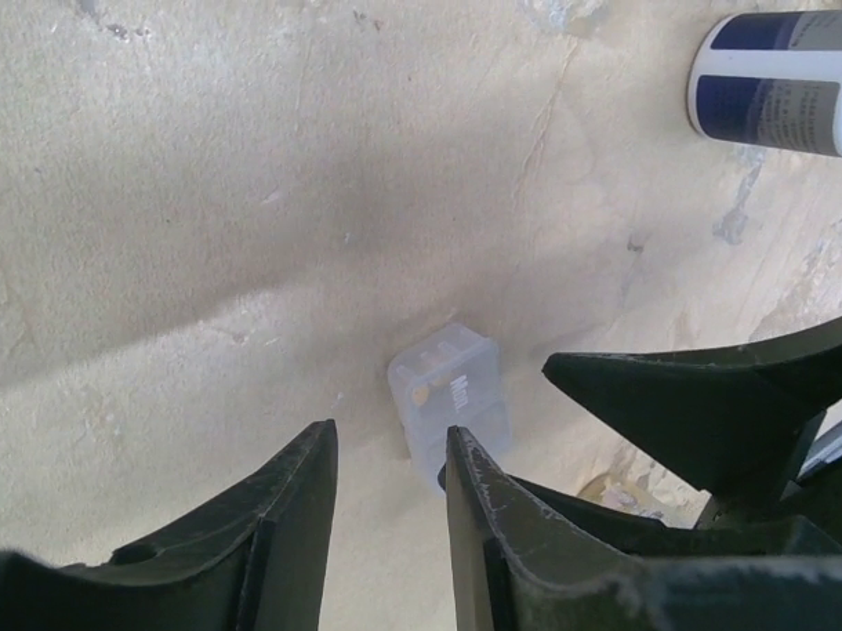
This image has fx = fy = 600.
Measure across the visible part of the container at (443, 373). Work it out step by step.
Actual size ≈ 4.1 cm
Edges: (402, 420), (502, 391)
Size in pixels = √((502 - 402)² + (420 - 391)²) = 104 px
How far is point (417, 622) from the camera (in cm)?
29.3
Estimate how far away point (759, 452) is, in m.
0.20
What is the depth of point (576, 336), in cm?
27.6
